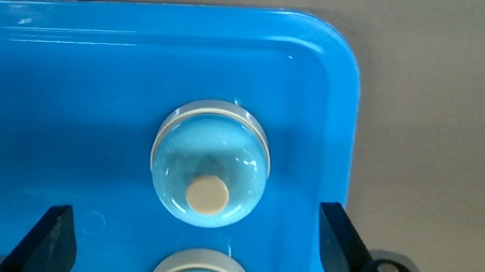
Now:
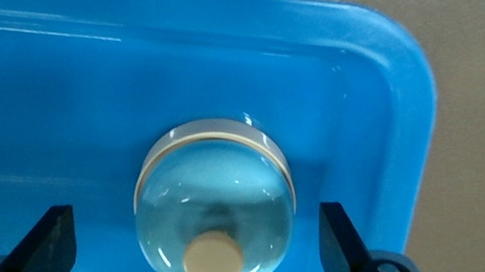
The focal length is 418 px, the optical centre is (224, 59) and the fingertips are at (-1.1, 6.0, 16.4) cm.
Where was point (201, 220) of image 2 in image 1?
[198, 168]
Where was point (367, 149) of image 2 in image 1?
[316, 115]
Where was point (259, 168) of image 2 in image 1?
[240, 132]
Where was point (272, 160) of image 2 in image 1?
[250, 127]
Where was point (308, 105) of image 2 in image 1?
[275, 86]
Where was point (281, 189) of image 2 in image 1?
[255, 146]
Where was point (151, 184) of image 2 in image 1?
[162, 147]
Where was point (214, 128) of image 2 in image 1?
[207, 106]
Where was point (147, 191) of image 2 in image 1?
[160, 152]
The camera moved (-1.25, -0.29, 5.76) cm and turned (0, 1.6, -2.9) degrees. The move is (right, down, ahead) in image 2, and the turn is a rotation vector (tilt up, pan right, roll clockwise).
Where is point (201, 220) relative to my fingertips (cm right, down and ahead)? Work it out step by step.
In image 1: (198, 168)
Lens distortion: small
With the camera's turn undone = (198, 168) rotated by (0, -1.6, 2.9) degrees = (181, 166)
Parallax in y = 166 - 220 = -54 px
Pixels from centre = 166 - 59 = 107 px
Depth = (focal length * move down - pixels from centre * move ahead) / parallax = (418 * (-0.29) - 107 * 5.76) / (-54) = (-121.22 - 616.32) / (-54) = -737.54 / (-54) = 13.7 cm
Right of the camera = (x - centre x) * depth / focal length = (201 - 224) * 13.7 / 418 = -0.8 cm
Down from the camera = (y - centre y) * depth / focal length = (220 - 59) * 13.7 / 418 = 5.3 cm
From the fingertips = (right, down, depth) - fingertips = (-0.8, 5.3, 13.7) - (-1.1, 6.0, 16.4) = (0.3, -0.7, -2.7) cm
Would closing now pinch that exact spot? maybe
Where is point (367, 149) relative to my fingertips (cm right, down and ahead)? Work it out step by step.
In image 1: (316, 115)
Lens distortion: small
With the camera's turn undone = (316, 115) rotated by (0, -1.6, 2.9) degrees = (301, 119)
Parallax in x = 301 - 367 = -66 px
Pixels from centre = 301 - 224 = 77 px
Depth = (focal length * move right - pixels from centre * move ahead) / parallax = (418 * (-1.25) - 77 * 5.76) / (-66) = (-522.5 - 443.52) / (-66) = -966.02 / (-66) = 14.6 cm
Right of the camera = (x - centre x) * depth / focal length = (367 - 224) * 14.6 / 418 = 5.0 cm
Down from the camera = (y - centre y) * depth / focal length = (149 - 59) * 14.6 / 418 = 3.1 cm
From the fingertips = (right, down, depth) - fingertips = (5.0, 3.1, 14.6) - (-1.1, 6.0, 16.4) = (6.1, -2.9, -1.8) cm
Would closing now pinch that exact spot? no
